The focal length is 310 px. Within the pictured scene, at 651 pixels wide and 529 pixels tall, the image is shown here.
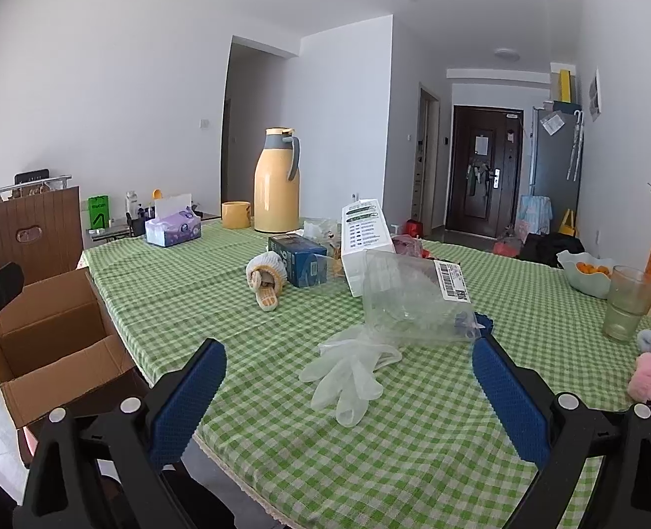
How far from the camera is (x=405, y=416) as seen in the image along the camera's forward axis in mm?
236

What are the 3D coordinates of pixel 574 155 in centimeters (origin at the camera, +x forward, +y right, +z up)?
(206.9, 238.7, 103.6)

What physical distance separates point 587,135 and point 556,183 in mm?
622

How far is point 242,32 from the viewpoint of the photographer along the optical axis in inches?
102.47

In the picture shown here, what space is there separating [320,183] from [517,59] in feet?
10.470

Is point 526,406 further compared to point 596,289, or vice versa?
point 596,289

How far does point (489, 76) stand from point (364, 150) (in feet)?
8.633

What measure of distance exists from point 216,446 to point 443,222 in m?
5.086

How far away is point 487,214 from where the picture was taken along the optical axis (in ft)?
14.310

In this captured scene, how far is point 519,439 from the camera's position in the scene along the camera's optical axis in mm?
64

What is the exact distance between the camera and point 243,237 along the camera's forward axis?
0.829 m

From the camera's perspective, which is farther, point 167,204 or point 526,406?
point 167,204

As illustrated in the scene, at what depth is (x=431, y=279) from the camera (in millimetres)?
330

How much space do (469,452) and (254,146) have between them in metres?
4.446

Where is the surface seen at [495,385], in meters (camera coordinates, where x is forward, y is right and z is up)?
(0.084, 0.055, -0.041)

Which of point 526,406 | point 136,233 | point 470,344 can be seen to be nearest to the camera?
point 526,406

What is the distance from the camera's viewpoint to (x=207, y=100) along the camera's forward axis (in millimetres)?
2629

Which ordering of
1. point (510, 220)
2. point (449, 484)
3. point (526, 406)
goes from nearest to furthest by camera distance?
point (526, 406) < point (449, 484) < point (510, 220)

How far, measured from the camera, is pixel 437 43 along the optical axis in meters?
2.986

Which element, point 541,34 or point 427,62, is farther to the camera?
point 427,62

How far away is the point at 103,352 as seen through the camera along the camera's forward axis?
425mm

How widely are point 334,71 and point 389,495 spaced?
3.746 metres

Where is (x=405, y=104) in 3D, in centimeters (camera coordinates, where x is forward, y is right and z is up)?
(303.3, 88.0, 181.1)
